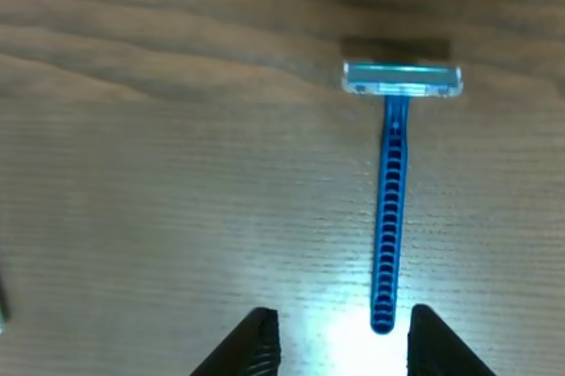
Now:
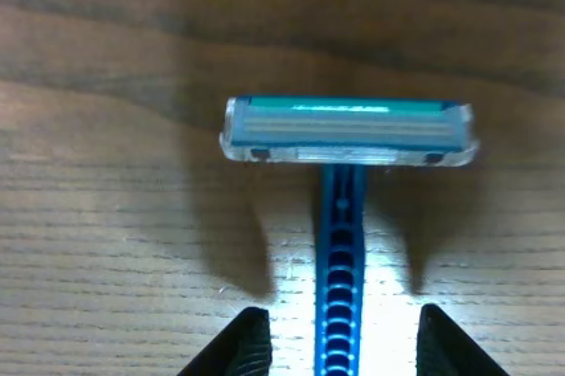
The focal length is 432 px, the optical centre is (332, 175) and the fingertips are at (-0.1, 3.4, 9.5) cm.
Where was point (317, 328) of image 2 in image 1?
[378, 197]
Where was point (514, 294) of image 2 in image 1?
[491, 188]
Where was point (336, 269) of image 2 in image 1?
[392, 160]
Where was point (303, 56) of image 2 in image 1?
[377, 48]
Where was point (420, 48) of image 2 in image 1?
[436, 44]
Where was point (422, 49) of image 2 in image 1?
[438, 44]
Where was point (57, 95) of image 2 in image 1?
[249, 68]
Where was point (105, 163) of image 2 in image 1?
[270, 103]
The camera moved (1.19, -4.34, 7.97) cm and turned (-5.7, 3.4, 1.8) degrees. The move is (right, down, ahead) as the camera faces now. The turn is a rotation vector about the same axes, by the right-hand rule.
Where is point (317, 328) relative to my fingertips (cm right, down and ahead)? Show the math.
Same point in image 1: (378, 197)
Lens distortion: small
With the camera's turn undone = (378, 197) rotated by (5.7, -3.4, -1.8) degrees = (352, 153)
Disparity in y = 153 - 328 = -175 px
Pixels from centre = 153 - 175 = -22 px
Depth = (focal length × move down - pixels from centre × move ahead) / disparity = (432 × (-4.34) - (-22) × 7.97) / (-175) = (-1874.88 - (-175.34)) / (-175) = -1699.54 / (-175) = 9.7 cm
Right of the camera = (x - centre x) × depth / focal length = (317 - 332) × 9.7 / 432 = -0.3 cm
Down from the camera = (y - centre y) × depth / focal length = (328 - 175) × 9.7 / 432 = 3.4 cm
Offset = (right, down, depth) - fingertips = (-0.3, 3.4, 9.7) - (-0.1, 3.4, 9.5) = (-0.2, 0.0, 0.2) cm
Between the fingers? yes
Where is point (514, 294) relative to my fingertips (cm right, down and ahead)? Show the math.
Same point in image 1: (491, 188)
Lens distortion: small
With the camera's turn undone = (491, 188) rotated by (5.7, -3.4, -1.8) degrees = (462, 141)
Disparity in y = 141 - 294 = -153 px
Pixels from centre = 141 - 175 = -34 px
Depth = (focal length × move down - pixels from centre × move ahead) / disparity = (432 × (-4.34) - (-34) × 7.97) / (-153) = (-1874.88 - (-270.98)) / (-153) = -1603.9 / (-153) = 10.5 cm
Right of the camera = (x - centre x) × depth / focal length = (514 - 332) × 10.5 / 432 = 4.4 cm
Down from the camera = (y - centre y) × depth / focal length = (294 - 175) × 10.5 / 432 = 2.9 cm
Offset = (right, down, depth) - fingertips = (4.4, 2.9, 10.5) - (-0.1, 3.4, 9.5) = (4.5, -0.5, 1.0) cm
Between the fingers? maybe
